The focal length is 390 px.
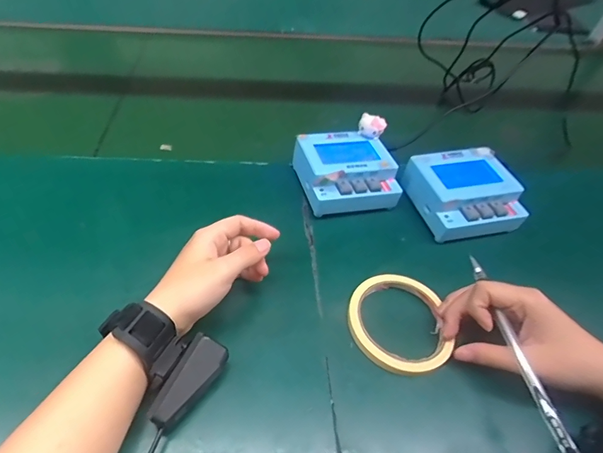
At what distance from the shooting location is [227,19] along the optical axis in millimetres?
1169

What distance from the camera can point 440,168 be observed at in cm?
46.0

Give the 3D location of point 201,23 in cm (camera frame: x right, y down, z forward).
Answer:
(-30.1, -61.0, 115.0)

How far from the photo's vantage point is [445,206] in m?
0.432

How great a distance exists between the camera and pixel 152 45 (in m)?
1.018

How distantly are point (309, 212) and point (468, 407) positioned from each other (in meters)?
0.238

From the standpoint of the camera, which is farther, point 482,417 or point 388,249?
point 388,249

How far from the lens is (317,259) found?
0.415 m

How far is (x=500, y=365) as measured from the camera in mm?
334

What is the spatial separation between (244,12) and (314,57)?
0.300 metres

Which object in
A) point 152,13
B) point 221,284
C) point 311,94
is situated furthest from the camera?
point 152,13

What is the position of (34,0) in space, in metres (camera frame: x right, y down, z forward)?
(-0.849, -0.720, 1.167)

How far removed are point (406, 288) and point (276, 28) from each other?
111.9 cm

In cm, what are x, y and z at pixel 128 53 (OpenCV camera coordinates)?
(-46.9, -46.7, 101.8)

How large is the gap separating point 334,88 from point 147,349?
529 mm

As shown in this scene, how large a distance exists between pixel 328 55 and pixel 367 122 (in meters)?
0.688

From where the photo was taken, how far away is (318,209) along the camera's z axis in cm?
43.2

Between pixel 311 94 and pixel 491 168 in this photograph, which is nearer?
pixel 491 168

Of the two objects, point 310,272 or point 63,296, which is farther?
point 63,296

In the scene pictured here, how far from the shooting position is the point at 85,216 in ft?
1.917

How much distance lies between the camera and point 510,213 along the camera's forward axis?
1.504 feet

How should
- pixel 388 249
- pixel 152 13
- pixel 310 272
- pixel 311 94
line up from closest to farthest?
pixel 310 272 → pixel 388 249 → pixel 311 94 → pixel 152 13

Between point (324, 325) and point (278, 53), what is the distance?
1.018 metres
